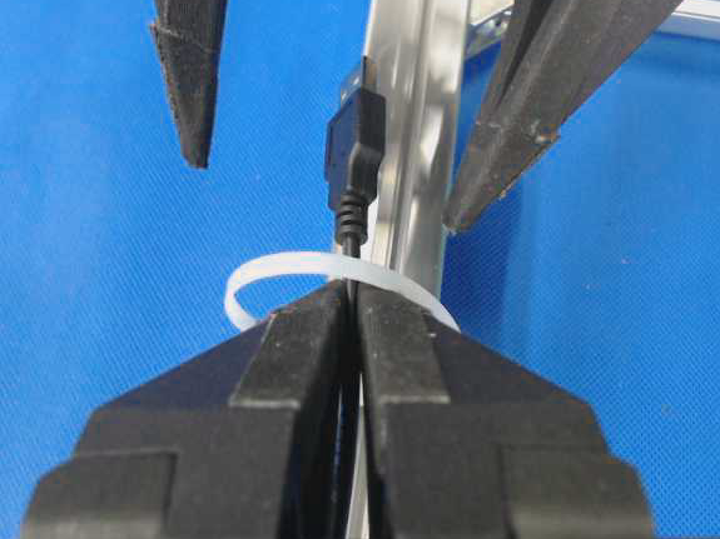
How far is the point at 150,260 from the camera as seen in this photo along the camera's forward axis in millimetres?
230

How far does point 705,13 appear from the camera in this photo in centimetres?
26.2

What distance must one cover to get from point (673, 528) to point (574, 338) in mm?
54

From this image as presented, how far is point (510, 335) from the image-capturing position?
225mm

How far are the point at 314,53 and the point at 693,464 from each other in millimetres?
167

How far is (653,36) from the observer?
0.887ft

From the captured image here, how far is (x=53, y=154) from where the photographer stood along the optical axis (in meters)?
0.245

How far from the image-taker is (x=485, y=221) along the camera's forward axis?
24.0 centimetres

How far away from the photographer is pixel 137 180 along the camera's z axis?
0.241m

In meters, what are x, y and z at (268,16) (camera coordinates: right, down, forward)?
(-0.030, -0.084, 0.270)

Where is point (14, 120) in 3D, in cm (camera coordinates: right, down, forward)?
(-10.6, -4.6, 25.0)

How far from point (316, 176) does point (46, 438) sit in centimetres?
10.5

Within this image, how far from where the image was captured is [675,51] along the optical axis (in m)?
0.268

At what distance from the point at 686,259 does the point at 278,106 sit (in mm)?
131

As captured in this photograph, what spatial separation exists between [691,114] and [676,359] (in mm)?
83

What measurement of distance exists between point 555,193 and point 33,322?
0.154 m

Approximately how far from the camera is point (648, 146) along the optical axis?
0.252 meters

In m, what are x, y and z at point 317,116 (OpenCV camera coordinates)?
(-0.013, -0.048, 0.254)
